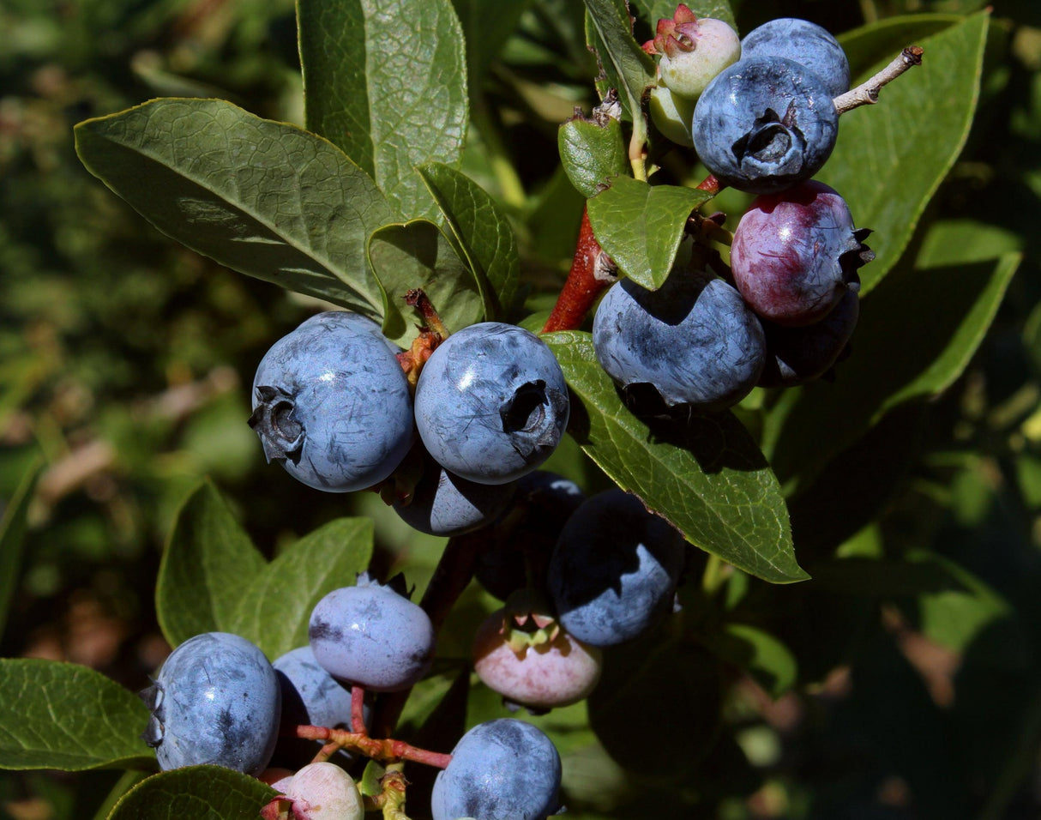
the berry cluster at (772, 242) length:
33 millimetres
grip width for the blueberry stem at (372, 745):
2 millimetres
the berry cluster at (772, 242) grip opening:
21 millimetres
